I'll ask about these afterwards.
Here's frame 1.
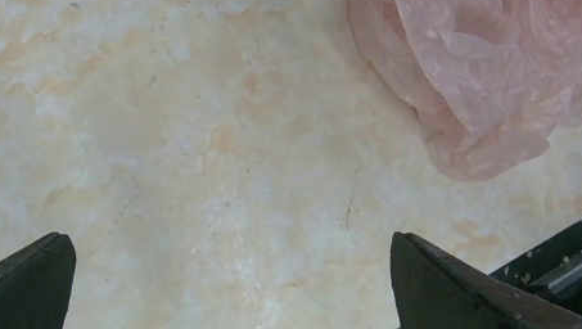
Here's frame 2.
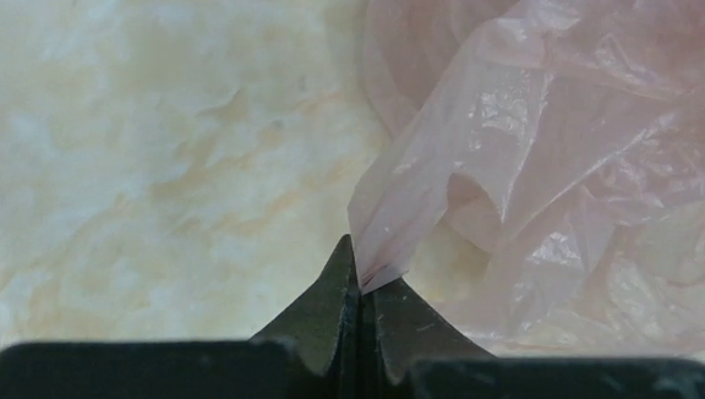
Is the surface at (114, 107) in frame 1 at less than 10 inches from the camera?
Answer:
no
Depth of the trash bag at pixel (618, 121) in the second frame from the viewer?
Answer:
8.4 inches
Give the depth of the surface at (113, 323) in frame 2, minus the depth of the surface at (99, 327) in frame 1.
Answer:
-2.4 inches
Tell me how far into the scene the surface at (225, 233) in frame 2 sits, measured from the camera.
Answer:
10.9 inches
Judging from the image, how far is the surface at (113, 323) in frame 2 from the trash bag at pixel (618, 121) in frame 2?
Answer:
9.9 inches
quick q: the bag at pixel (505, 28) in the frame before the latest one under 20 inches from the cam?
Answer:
yes
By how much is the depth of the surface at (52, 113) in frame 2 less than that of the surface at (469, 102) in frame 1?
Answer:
5.4 inches
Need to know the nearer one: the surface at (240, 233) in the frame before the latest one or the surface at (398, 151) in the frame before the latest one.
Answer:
the surface at (240, 233) in the frame before the latest one
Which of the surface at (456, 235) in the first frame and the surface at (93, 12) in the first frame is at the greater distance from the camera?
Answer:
the surface at (456, 235) in the first frame
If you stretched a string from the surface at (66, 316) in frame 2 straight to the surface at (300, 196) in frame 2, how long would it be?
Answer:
5.0 inches
